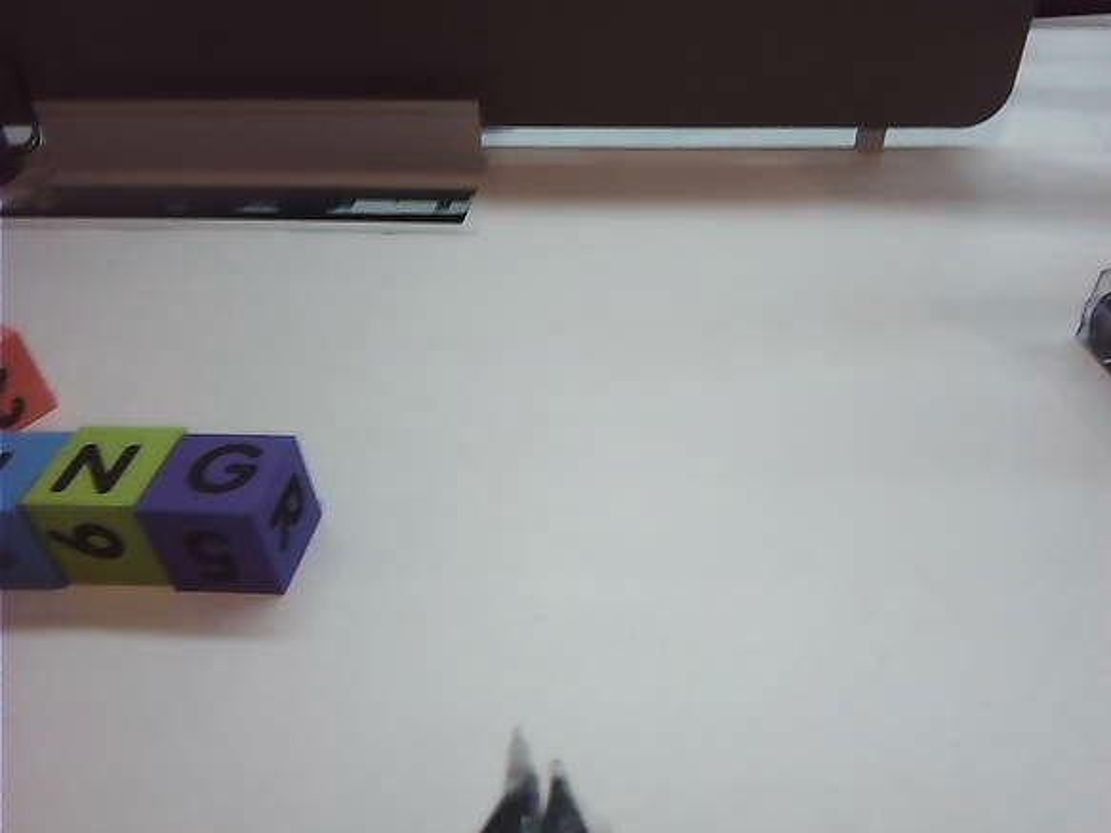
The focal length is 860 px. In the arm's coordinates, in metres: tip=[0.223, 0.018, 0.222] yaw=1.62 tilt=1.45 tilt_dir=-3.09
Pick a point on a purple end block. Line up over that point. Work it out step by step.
Purple end block: at (231, 513)
Going straight down, the gripper lands: below the image
Offset right in the image ≈ -0.158 m
Offset up in the image ≈ 0.207 m
Image right, in the arm's axes = (cos(yaw), sin(yaw)) = (cos(1.62), sin(1.62)) = (-0.049, 0.999)
Image up, in the arm's axes = (-sin(yaw), cos(yaw)) = (-0.999, -0.049)
Move = offset right * image right + offset up * image up = -0.158 * (-0.049, 0.999) + 0.207 * (-0.999, -0.049) = (-0.199, -0.168) m
Goal = tip + move = (0.223, 0.018) + (-0.199, -0.168) = (0.024, -0.150) m
Length of the move = sqrt((-0.199)^2 + (-0.168)^2) = 0.260 m
Lined up already (within 0.02 m)? 0.260 >= 0.02, so no
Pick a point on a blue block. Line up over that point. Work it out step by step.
Blue block: at (27, 567)
Going straight down, the gripper lands: below the image
Offset right in the image ≈ -0.260 m
Offset up in the image ≈ 0.209 m
Image right, in the arm's axes = (cos(yaw), sin(yaw)) = (cos(1.62), sin(1.62)) = (-0.049, 0.999)
Image up, in the arm's axes = (-sin(yaw), cos(yaw)) = (-0.999, -0.049)
Move = offset right * image right + offset up * image up = -0.260 * (-0.049, 0.999) + 0.209 * (-0.999, -0.049) = (-0.196, -0.270) m
Goal = tip + move = (0.223, 0.018) + (-0.196, -0.270) = (0.027, -0.252) m
Length of the move = sqrt((-0.196)^2 + (-0.270)^2) = 0.334 m
Lined up already (within 0.02 m)? 0.334 >= 0.02, so no
